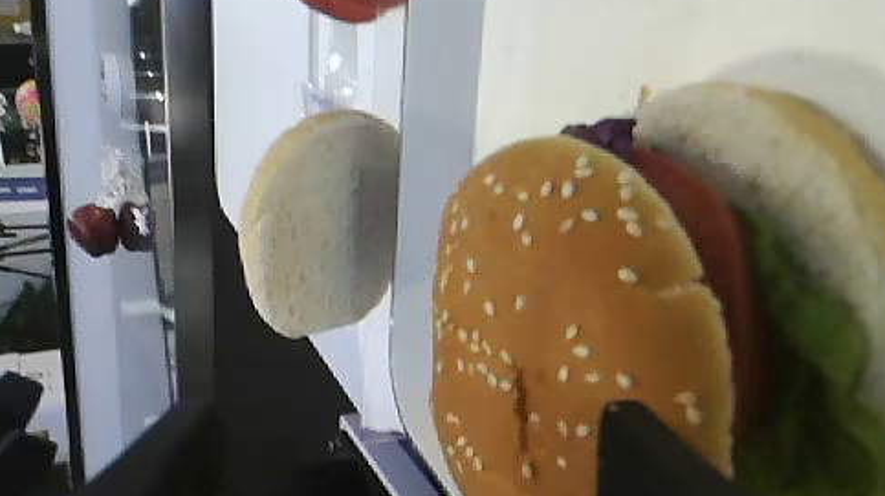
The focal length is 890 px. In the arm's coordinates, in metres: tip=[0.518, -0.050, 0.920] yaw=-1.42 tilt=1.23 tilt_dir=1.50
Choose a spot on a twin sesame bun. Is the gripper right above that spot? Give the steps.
Twin sesame bun: pixel (574, 306)
Where the gripper would land: (711, 423)
Offset right in the picture ≈ -0.018 m
Offset up in the picture ≈ 0.014 m
Picture right, in the arm's axes = (cos(yaw), sin(yaw)) = (cos(-1.42), sin(-1.42)) = (0.150, -0.989)
Picture up, in the arm's axes = (-sin(yaw), cos(yaw)) = (0.989, 0.150)
Move = offset right × picture right + offset up × picture up = -0.018 × (0.150, -0.989) + 0.014 × (0.989, 0.150) = (0.011, 0.020) m
Target = tip + move = (0.518, -0.050) + (0.011, 0.020) = (0.529, -0.030) m
Distance to move = √(0.011² + 0.020²) = 0.023 m
Lined up (within 0.02 m)? 0.023 ≥ 0.02, so no
